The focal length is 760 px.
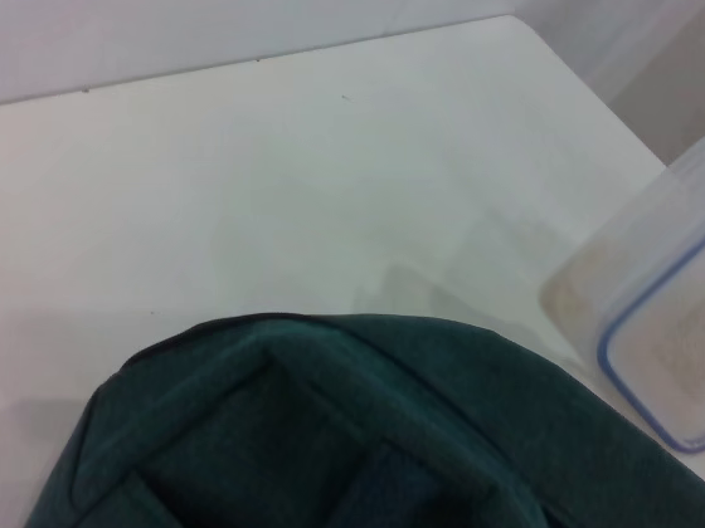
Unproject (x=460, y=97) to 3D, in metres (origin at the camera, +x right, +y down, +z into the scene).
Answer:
(0.089, -0.139, 0.642)

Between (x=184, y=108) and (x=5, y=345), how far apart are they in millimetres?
194

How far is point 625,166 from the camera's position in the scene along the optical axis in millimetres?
722

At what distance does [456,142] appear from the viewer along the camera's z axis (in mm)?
597

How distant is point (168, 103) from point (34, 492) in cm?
24.5

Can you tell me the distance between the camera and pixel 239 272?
0.406 metres

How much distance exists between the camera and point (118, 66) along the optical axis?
1.401 feet

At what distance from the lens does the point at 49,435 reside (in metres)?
0.305

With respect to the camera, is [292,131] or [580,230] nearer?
[292,131]

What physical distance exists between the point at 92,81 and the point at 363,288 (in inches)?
7.44

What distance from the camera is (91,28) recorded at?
388 mm

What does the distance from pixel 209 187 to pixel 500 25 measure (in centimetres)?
44.5

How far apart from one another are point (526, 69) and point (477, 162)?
0.621ft

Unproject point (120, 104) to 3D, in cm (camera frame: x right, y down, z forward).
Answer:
(-13.0, -8.9, 43.3)

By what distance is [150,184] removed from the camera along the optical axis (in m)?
0.411

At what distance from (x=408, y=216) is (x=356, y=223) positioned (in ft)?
0.151

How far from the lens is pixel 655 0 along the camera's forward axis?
3.813 ft

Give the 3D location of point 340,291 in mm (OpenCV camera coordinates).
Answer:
(-7, 15, 436)

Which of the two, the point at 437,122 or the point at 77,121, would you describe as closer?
the point at 77,121

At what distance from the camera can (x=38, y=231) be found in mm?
358

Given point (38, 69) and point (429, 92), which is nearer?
point (38, 69)

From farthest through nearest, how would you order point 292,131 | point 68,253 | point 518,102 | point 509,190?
point 518,102, point 509,190, point 292,131, point 68,253

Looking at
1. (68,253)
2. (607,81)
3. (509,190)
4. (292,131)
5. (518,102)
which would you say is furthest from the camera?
(607,81)
